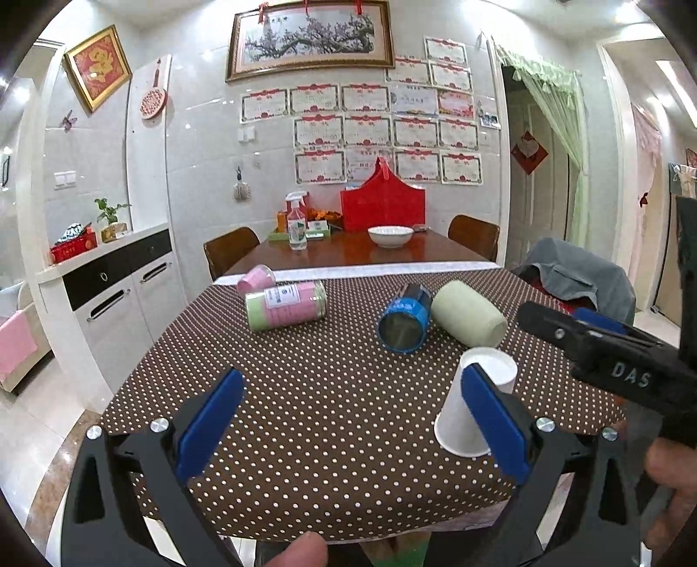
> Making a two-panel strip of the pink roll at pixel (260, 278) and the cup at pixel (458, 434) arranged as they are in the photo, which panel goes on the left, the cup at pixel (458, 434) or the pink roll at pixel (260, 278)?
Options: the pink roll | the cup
the pink roll
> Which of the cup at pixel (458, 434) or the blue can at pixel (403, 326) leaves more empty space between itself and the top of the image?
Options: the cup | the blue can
the cup
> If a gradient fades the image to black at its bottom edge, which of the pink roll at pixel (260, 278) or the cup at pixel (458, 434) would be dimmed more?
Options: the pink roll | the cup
the cup
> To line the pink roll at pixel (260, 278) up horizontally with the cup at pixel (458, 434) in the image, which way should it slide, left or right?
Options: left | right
right
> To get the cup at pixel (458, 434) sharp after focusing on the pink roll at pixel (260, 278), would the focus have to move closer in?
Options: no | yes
yes
